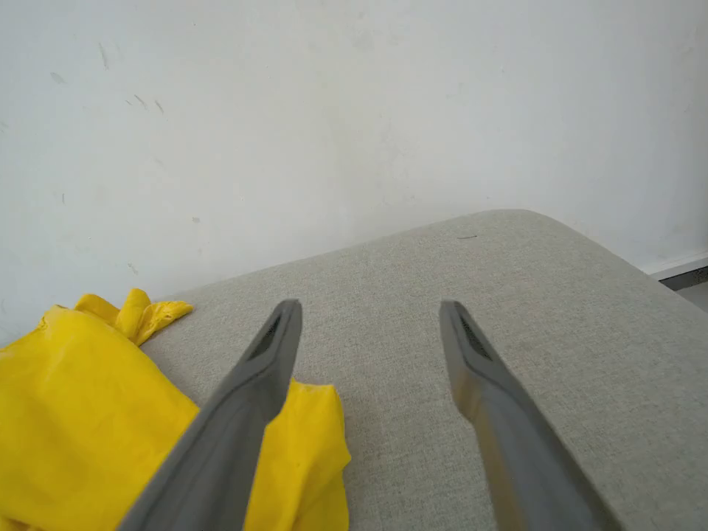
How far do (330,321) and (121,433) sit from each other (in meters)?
0.160

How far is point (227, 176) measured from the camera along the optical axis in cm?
51.2

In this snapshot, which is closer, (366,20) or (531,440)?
(531,440)

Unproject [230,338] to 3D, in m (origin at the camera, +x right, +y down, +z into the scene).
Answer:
(-0.107, 0.063, 0.322)

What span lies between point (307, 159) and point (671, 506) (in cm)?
48.7

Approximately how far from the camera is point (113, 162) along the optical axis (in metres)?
0.488

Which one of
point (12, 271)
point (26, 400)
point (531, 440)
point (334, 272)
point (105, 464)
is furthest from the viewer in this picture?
point (12, 271)

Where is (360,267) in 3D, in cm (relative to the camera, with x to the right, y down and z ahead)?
(0.6, 0.2, 38.3)

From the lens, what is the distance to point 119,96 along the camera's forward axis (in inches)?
17.68

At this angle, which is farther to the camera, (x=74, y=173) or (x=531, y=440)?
(x=74, y=173)

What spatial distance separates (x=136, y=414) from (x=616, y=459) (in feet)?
0.940

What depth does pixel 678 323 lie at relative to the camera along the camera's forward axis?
0.787 feet

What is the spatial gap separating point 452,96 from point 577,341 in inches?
14.69

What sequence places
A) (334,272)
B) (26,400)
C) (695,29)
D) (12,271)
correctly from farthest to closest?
1. (12,271)
2. (695,29)
3. (334,272)
4. (26,400)

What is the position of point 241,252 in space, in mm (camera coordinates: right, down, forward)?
(-174, -20, 574)

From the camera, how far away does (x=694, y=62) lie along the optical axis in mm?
489

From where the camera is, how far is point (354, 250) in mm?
425

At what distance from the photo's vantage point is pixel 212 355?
0.304m

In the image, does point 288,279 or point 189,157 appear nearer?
point 288,279

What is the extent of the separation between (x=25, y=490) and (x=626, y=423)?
1.126 ft

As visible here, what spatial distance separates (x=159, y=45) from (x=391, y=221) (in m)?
0.371

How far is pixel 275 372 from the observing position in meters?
0.087

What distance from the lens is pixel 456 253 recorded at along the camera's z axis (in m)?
0.366
